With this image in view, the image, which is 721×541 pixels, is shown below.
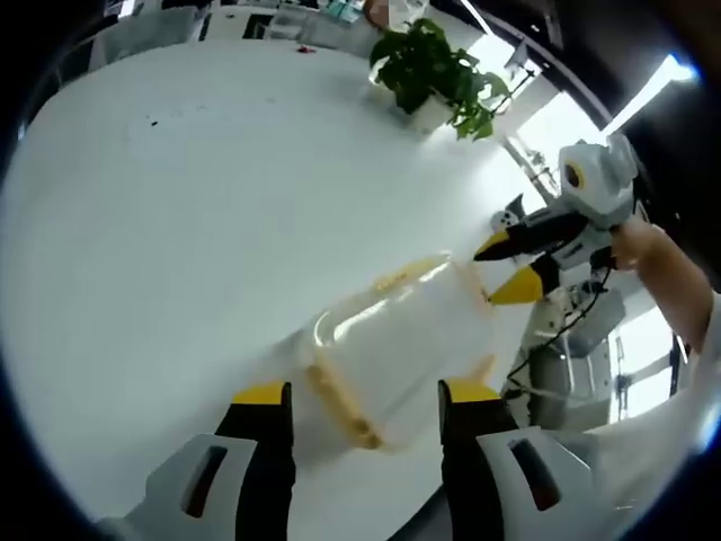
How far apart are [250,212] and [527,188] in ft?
4.734

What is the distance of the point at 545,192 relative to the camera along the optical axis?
2.399m

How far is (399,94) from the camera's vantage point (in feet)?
1.540

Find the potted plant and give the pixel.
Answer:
(434, 67)

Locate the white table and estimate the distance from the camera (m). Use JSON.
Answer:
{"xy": [169, 225], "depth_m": 0.166}

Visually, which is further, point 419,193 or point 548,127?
point 548,127

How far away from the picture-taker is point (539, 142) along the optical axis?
3.487 metres

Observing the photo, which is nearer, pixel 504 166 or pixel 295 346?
pixel 295 346

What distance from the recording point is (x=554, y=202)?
0.651 feet

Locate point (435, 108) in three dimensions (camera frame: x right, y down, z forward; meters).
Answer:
(0.158, -0.373, 0.442)

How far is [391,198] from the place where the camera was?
34.1cm

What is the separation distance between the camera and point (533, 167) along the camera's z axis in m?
2.802

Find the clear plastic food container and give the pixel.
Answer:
(395, 349)

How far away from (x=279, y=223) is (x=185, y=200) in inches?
4.30

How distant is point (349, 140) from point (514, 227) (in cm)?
29.4

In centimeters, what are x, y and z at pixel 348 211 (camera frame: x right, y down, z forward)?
(-2.2, -7.2, 28.5)

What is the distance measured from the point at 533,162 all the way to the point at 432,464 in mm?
4316

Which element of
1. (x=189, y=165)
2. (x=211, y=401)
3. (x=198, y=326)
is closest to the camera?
(x=211, y=401)

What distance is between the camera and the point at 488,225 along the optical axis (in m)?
0.488

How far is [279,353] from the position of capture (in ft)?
0.583
